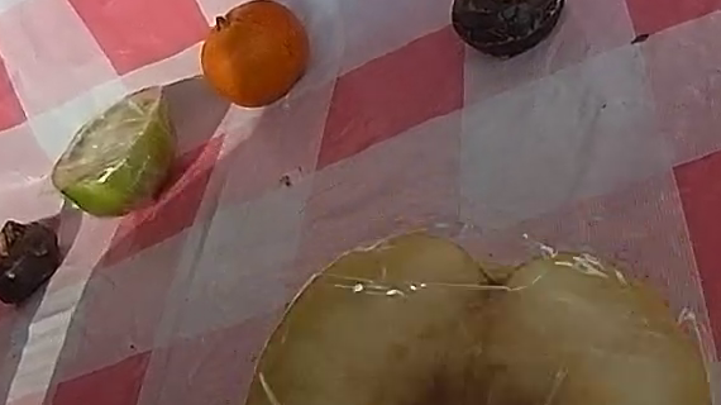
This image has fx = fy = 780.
If a sideways scanning beam hits the small dark brown fruit seen at (505, 9) after the small orange fruit seen at (252, 55), is it travelling toward the left or right?

right

Is it false that the small dark brown fruit seen at (505, 9) sits left of the photo's centre?

yes

